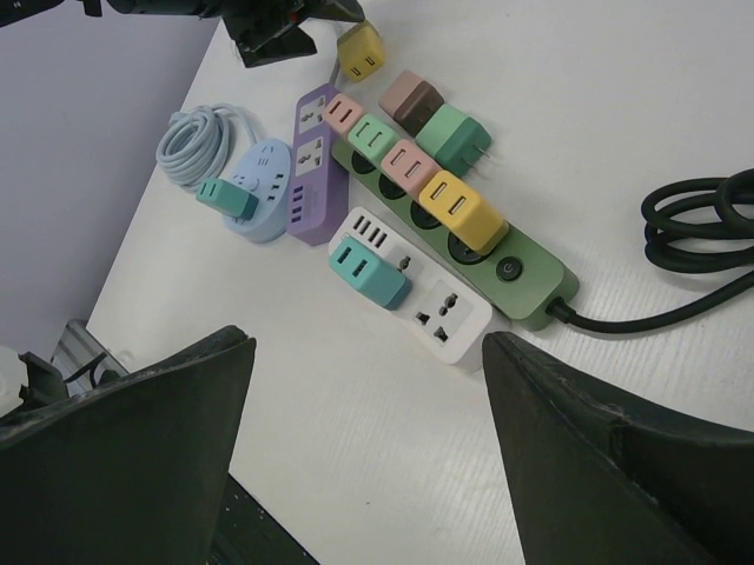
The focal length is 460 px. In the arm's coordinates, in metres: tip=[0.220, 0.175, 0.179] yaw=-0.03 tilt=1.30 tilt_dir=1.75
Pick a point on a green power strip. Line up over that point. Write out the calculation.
Green power strip: at (520, 277)
Where the gripper would land: (541, 391)
Error right in the image ≈ 0.004 m
Error up in the image ≈ 0.065 m
Image right, in the arm's axes = (cos(yaw), sin(yaw)) = (cos(-0.03), sin(-0.03)) = (1.000, -0.030)
Image up, in the arm's axes = (-sin(yaw), cos(yaw)) = (0.030, 1.000)
Move = error right × image right + error up × image up = 0.004 × (1.000, -0.030) + 0.065 × (0.030, 1.000) = (0.006, 0.065) m
Goal = tip + move = (0.220, 0.175) + (0.006, 0.065) = (0.226, 0.240) m
Length of the move = √(0.006² + 0.065²) = 0.065 m
Lined up before moving (within 0.02 m)? 0.065 ≥ 0.02, so no
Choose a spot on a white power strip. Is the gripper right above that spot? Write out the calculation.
White power strip: at (445, 314)
Where the gripper would land: (541, 391)
Error right in the image ≈ -0.047 m
Error up in the image ≈ 0.050 m
Image right, in the arm's axes = (cos(yaw), sin(yaw)) = (cos(-0.03), sin(-0.03)) = (1.000, -0.030)
Image up, in the arm's axes = (-sin(yaw), cos(yaw)) = (0.030, 1.000)
Move = error right × image right + error up × image up = -0.047 × (1.000, -0.030) + 0.050 × (0.030, 1.000) = (-0.045, 0.051) m
Goal = tip + move = (0.220, 0.175) + (-0.045, 0.051) = (0.175, 0.226) m
Length of the move = √((-0.045)² + 0.051²) = 0.068 m
Lined up (within 0.02 m)? 0.068 ≥ 0.02, so no
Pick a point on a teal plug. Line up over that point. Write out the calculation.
Teal plug: at (370, 276)
Where the gripper would land: (541, 391)
Error right in the image ≈ -0.075 m
Error up in the image ≈ 0.069 m
Image right, in the arm's axes = (cos(yaw), sin(yaw)) = (cos(-0.03), sin(-0.03)) = (1.000, -0.030)
Image up, in the arm's axes = (-sin(yaw), cos(yaw)) = (0.030, 1.000)
Move = error right × image right + error up × image up = -0.075 × (1.000, -0.030) + 0.069 × (0.030, 1.000) = (-0.073, 0.071) m
Goal = tip + move = (0.220, 0.175) + (-0.073, 0.071) = (0.147, 0.246) m
Length of the move = √((-0.073)² + 0.071²) = 0.102 m
Lined up before moving (within 0.02 m)? 0.102 ≥ 0.02, so no
